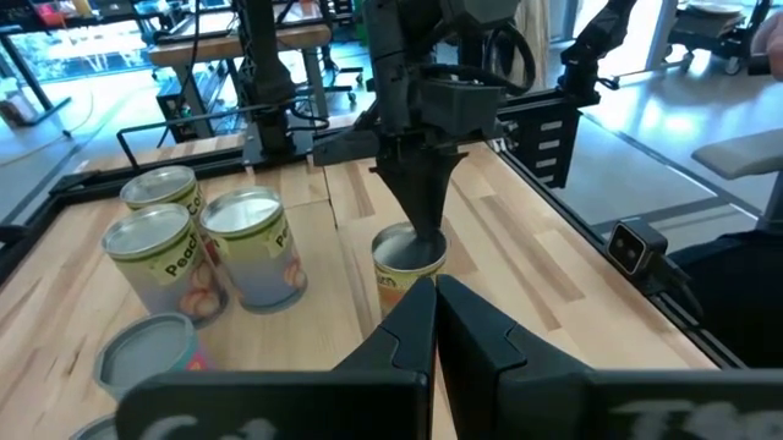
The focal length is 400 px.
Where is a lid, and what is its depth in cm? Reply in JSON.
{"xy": [153, 224], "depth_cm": 32.9}
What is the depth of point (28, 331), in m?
0.434
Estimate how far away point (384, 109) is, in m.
0.320
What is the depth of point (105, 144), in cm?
281.1
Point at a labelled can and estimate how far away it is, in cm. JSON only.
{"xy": [242, 218], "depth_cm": 32.6}
